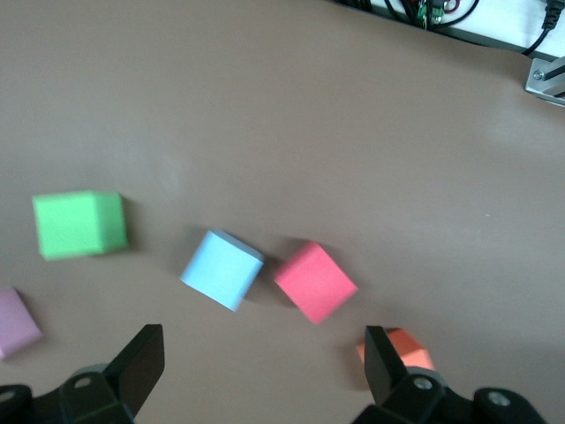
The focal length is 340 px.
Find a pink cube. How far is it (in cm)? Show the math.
Location: (311, 278)
Opposite edges: (294, 301), (335, 264)
Span in pixels = sqrt((335 - 294)^2 + (301 - 264)^2) = 55 px
Physical span: about 5.8 cm
Distance from the camera = focal length * physical span / span in pixels = 340 * 5.8 / 55 = 35.9 cm
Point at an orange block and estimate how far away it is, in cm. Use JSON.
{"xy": [412, 353], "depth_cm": 36.5}
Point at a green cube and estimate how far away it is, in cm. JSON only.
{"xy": [79, 223], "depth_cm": 34.5}
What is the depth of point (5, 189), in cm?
39.9
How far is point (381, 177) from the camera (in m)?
0.419
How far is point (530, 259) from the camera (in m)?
0.431
